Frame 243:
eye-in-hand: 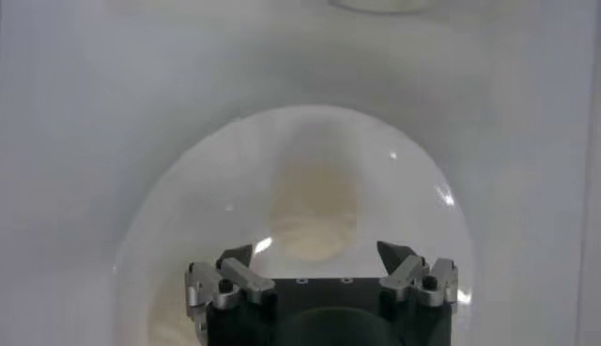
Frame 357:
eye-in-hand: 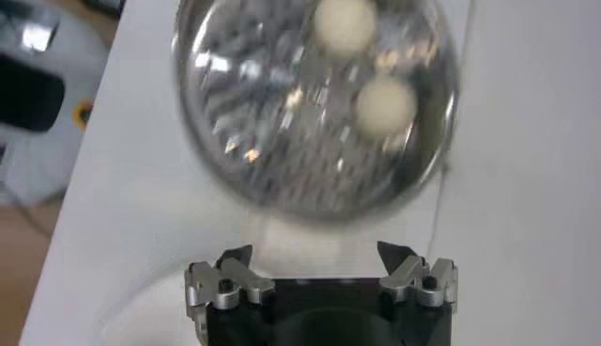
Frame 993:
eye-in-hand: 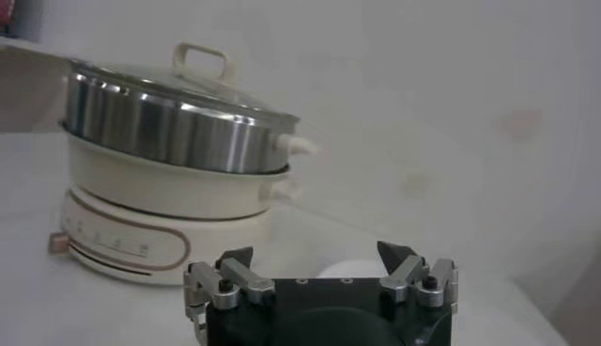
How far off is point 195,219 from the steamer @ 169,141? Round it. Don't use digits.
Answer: nine centimetres
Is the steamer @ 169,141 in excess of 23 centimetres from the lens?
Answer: yes
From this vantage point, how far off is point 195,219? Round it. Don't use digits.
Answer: thirty-four centimetres
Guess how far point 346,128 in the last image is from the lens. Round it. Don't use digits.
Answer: seventy centimetres
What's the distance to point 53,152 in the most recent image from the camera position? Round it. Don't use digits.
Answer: sixty-eight centimetres
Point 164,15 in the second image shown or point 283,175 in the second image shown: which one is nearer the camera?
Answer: point 283,175 in the second image shown
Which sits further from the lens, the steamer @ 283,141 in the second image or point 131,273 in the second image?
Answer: point 131,273 in the second image
